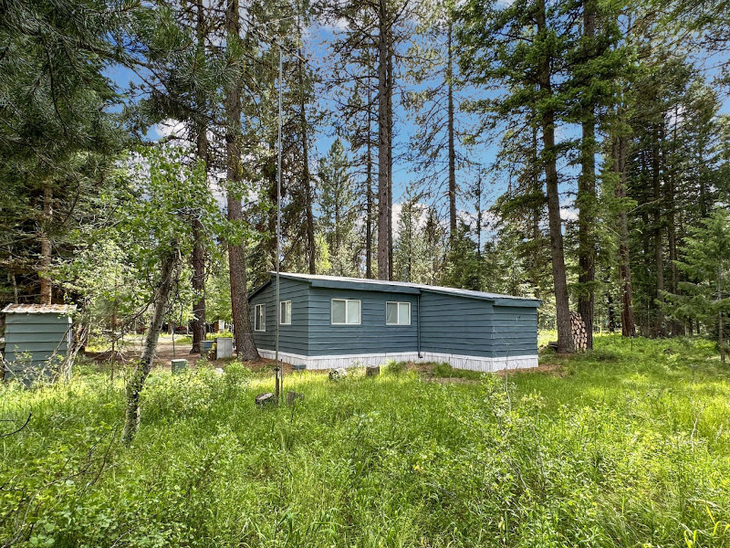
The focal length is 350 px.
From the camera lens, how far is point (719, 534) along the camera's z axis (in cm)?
210

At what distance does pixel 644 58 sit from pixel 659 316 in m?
12.6

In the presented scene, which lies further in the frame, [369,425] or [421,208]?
[421,208]

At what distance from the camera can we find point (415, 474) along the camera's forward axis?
119 inches

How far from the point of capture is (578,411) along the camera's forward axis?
13.6ft

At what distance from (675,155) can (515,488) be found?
21.6 meters

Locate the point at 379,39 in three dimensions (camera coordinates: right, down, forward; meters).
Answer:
(0.56, -9.31, 13.85)

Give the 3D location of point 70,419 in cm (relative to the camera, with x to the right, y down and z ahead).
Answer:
(-294, 146, 348)

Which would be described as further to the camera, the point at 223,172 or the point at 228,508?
the point at 223,172

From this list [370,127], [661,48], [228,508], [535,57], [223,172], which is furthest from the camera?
[370,127]

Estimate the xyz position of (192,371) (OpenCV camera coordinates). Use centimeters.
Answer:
(-273, 154, 553)

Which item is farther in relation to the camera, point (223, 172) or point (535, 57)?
point (223, 172)

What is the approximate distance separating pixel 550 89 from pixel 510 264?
922 centimetres

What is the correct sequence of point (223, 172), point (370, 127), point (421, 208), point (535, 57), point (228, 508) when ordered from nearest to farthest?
point (228, 508), point (535, 57), point (223, 172), point (370, 127), point (421, 208)

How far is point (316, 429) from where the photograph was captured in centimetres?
388

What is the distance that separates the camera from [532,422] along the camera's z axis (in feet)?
10.2

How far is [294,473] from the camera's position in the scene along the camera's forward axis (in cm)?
288

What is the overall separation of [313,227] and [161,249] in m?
11.8

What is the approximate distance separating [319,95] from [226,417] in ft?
43.3

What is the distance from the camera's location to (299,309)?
11000 millimetres

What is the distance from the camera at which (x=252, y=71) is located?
886cm

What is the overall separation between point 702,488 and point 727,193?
70.1 feet

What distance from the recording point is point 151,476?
263cm
